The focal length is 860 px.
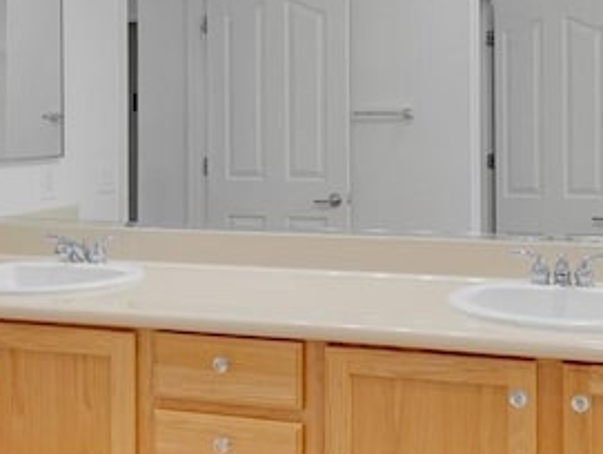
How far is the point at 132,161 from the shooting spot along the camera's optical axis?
2.46 meters

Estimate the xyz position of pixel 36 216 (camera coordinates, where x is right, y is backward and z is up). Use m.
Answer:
(-0.77, -2.60, 0.04)

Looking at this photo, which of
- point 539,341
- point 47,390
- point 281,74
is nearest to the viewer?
point 539,341

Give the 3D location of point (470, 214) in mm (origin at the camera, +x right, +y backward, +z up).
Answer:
(422, -2127, 32)

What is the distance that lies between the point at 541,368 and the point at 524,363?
3 cm

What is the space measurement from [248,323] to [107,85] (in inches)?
42.1

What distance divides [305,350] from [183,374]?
0.27 metres

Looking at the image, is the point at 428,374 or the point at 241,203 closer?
the point at 428,374

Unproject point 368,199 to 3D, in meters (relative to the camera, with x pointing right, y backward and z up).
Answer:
(0.17, -2.23, 0.07)

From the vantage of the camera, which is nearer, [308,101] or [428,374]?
[428,374]

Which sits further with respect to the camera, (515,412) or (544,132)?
(544,132)

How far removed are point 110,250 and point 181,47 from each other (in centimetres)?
61

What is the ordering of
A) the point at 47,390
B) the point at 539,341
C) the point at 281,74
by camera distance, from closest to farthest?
the point at 539,341 → the point at 47,390 → the point at 281,74

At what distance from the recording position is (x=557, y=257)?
203 centimetres

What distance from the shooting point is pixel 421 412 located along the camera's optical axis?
1641 millimetres

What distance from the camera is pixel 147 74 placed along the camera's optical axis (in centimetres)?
243

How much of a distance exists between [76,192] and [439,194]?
107cm

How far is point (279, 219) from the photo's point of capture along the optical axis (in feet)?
7.59

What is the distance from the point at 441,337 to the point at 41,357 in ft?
2.88

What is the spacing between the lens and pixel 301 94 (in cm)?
227

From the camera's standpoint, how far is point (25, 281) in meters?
2.36

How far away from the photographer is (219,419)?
5.84ft

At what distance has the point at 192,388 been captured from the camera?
5.90 feet
